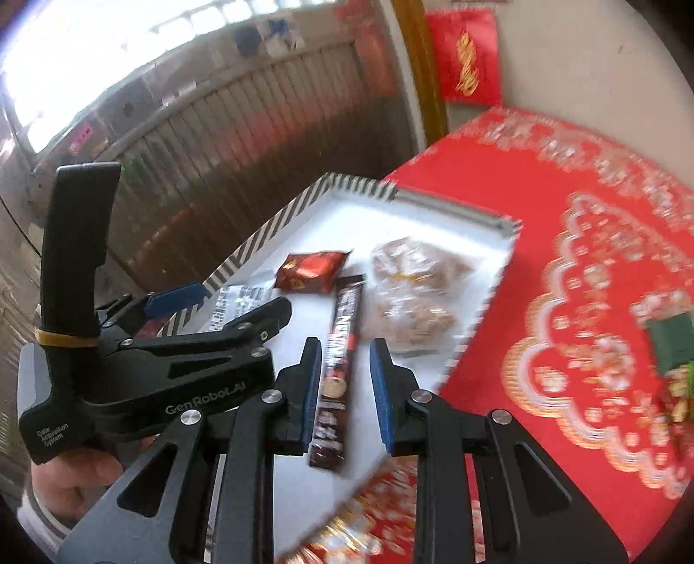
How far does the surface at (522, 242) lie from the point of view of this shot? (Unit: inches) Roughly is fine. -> 8 in from the camera.
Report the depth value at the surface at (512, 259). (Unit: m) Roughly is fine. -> 0.20 m from the camera.
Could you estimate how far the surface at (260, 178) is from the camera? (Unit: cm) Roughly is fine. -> Somewhere near 44 cm.
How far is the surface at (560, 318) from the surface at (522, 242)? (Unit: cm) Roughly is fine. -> Roughly 8 cm.
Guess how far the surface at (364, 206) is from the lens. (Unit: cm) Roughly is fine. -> Close to 29 cm.
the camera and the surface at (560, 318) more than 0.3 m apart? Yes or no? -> no
